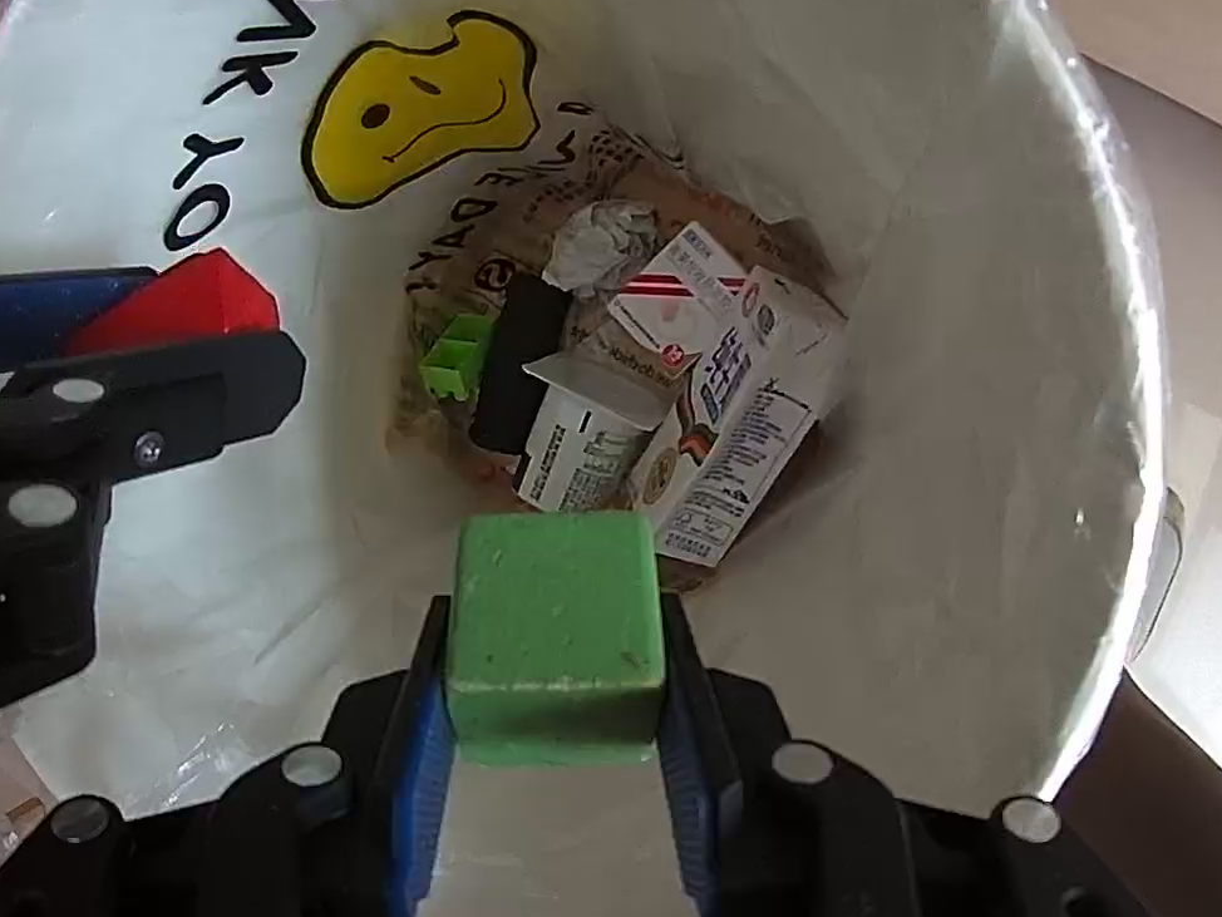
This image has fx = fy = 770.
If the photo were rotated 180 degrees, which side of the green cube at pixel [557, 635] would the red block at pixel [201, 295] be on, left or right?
right
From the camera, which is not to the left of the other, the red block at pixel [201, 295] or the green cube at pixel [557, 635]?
the green cube
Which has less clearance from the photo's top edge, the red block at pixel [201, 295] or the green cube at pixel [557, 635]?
the red block
